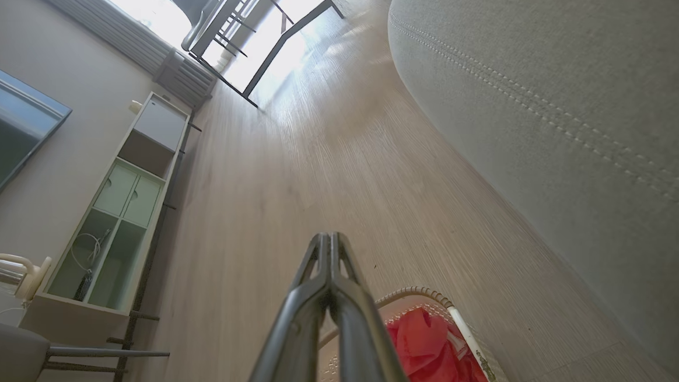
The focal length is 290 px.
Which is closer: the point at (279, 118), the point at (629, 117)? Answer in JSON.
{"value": "point at (629, 117)"}

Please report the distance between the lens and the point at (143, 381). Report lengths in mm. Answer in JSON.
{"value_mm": 1178}

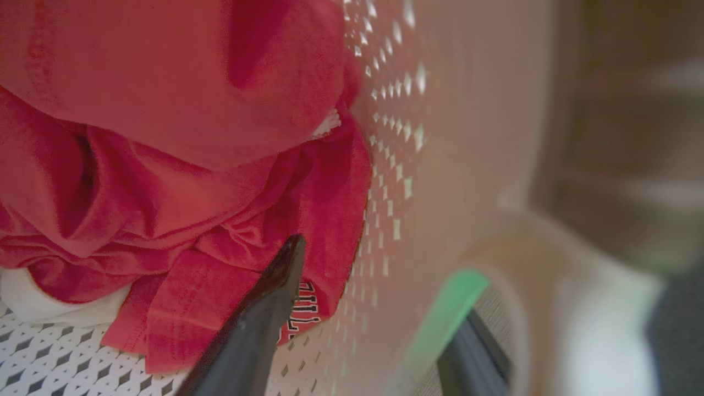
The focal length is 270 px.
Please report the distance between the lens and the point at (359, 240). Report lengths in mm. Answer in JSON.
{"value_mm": 150}

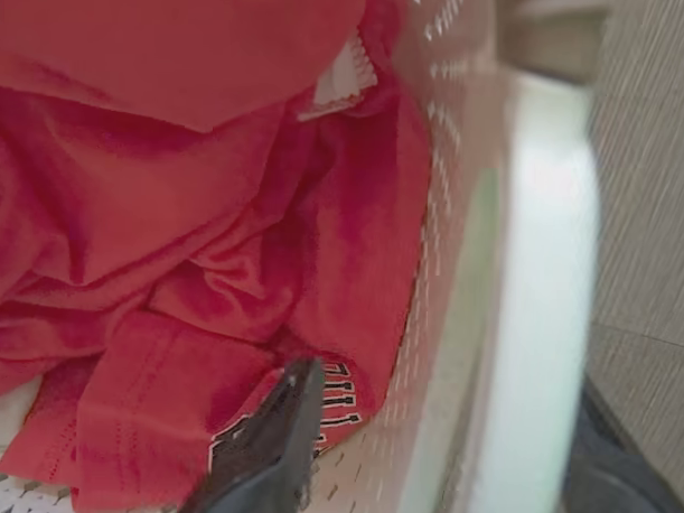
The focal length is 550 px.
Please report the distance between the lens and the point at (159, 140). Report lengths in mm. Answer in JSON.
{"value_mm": 139}

